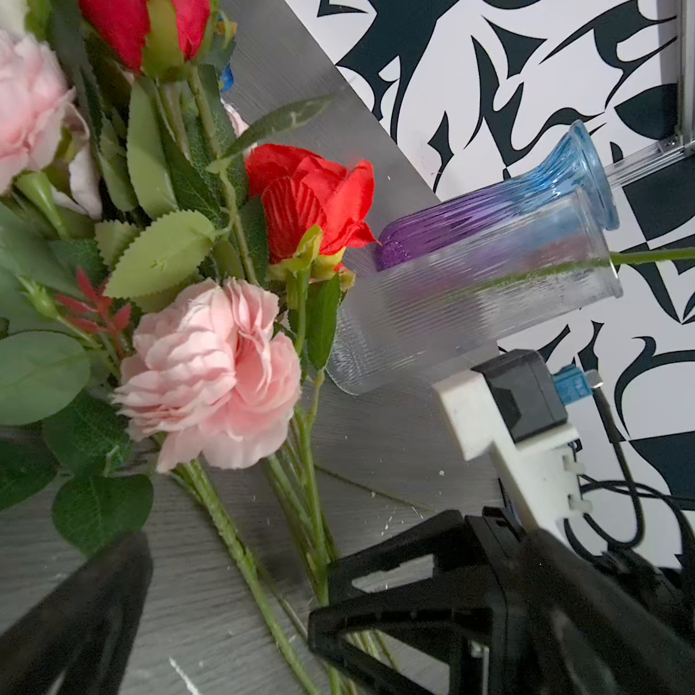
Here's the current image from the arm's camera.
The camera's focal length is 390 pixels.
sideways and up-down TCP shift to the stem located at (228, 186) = left 5 cm / up 6 cm
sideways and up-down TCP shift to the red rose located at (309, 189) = left 1 cm / up 6 cm
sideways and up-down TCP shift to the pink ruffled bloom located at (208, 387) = left 4 cm / up 1 cm
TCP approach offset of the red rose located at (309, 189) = 13 cm
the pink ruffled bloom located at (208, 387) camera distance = 13 cm
